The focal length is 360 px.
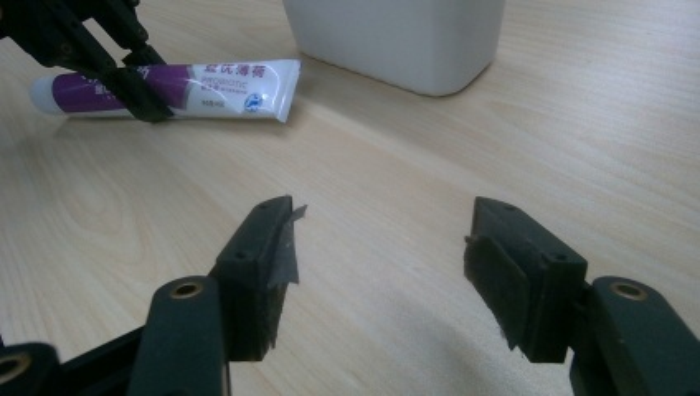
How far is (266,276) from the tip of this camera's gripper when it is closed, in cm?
4.8

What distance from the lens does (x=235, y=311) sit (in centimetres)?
7.0

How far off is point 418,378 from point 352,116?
152mm

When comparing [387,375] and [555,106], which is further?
[555,106]

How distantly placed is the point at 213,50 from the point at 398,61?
18.2cm

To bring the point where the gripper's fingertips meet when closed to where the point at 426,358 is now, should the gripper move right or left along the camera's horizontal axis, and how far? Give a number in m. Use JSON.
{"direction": "right", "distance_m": 0.019}

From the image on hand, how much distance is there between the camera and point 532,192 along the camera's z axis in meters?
0.168

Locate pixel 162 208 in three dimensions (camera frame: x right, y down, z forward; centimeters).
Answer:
(-10.5, 0.6, 20.1)

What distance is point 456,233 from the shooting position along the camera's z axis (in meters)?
0.161

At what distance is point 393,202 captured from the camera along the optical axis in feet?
0.582

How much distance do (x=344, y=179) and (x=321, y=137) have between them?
38 millimetres

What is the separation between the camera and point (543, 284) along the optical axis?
0.069m

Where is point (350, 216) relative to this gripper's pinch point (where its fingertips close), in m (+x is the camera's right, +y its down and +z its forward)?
(-0.008, 0.003, 0.063)

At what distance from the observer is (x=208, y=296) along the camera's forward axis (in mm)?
63

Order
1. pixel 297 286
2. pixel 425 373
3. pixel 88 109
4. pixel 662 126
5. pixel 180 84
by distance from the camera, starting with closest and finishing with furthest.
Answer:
pixel 425 373
pixel 297 286
pixel 662 126
pixel 180 84
pixel 88 109

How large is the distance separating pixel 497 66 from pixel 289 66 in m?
0.133

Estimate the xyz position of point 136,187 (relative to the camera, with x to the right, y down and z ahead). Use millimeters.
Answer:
(-129, -6, 217)

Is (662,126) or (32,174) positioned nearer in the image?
(662,126)

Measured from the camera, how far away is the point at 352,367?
0.435 feet

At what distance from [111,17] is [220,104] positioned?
0.301ft

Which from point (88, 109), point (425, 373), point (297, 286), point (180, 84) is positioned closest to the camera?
point (425, 373)

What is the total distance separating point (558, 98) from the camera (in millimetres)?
204

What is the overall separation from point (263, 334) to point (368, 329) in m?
0.078

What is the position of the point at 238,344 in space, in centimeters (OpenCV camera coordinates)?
(-2.2, 2.9, 7.1)

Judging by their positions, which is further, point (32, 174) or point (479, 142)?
point (32, 174)

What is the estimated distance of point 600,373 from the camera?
62 millimetres

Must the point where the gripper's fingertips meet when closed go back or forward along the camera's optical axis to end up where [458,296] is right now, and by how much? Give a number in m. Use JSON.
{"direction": "forward", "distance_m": 0.030}
